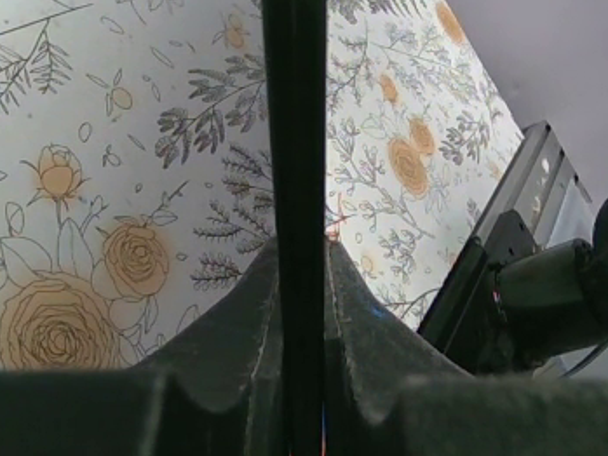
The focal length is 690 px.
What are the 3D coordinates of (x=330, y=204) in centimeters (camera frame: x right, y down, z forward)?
(1.3, -1.2, 33.9)

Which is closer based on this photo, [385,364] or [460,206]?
[385,364]

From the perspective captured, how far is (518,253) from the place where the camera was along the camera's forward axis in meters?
0.48

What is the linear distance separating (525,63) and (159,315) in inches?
20.29

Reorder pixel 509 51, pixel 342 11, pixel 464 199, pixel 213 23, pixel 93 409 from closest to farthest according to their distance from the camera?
1. pixel 93 409
2. pixel 213 23
3. pixel 342 11
4. pixel 464 199
5. pixel 509 51

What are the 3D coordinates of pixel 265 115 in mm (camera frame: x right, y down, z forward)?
(-18, -54, 324)

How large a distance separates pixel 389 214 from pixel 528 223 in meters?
0.20

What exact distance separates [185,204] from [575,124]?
1.644 feet

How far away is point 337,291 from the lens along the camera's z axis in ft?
0.36

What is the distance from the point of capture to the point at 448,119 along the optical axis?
0.49m

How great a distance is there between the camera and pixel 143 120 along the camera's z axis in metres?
0.26

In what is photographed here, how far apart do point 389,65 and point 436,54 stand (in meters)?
0.09

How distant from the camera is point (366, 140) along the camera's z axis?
0.39 metres

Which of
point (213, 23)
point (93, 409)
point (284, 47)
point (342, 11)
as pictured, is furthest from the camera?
point (342, 11)

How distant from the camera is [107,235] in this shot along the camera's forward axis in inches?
9.15

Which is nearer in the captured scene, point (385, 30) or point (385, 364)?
point (385, 364)

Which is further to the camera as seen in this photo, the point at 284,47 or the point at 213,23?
the point at 213,23

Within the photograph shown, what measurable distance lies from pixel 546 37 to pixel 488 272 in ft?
0.99

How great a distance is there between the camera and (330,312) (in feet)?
0.33

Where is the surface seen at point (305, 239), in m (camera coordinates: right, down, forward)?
(0.000, 0.001, 0.079)

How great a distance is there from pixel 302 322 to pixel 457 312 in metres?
0.31

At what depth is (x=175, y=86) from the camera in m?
0.28

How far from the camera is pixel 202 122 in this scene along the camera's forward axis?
28.9cm
